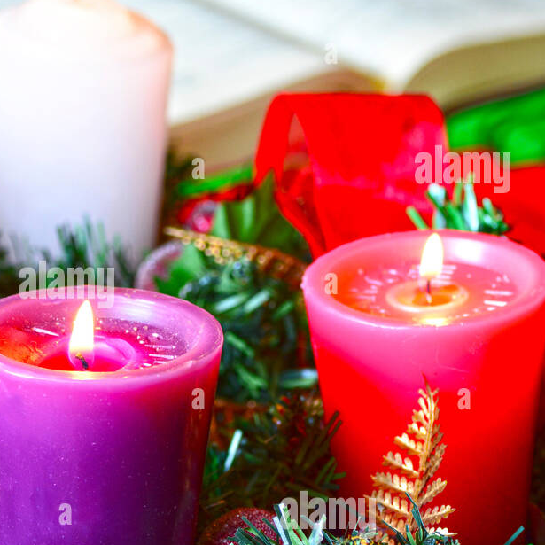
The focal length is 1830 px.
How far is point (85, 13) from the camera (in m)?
0.481
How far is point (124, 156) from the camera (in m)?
0.488
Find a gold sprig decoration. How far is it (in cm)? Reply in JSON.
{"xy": [382, 543], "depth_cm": 35.4}
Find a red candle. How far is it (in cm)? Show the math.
Position in the image: (446, 347)
Edges: (388, 235), (501, 543)
Size in pixels = √((501 − 388)² + (543 − 235)²) = 328 px
True size ≈ 6.7 cm
Distance from the camera = focal length × true size ÷ size in pixels = 1830 × 6.7 ÷ 328 = 37.4 cm
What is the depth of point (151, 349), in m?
0.356
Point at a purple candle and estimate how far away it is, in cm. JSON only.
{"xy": [93, 457], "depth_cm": 34.0}
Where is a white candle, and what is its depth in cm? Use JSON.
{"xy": [73, 114], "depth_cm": 48.1}
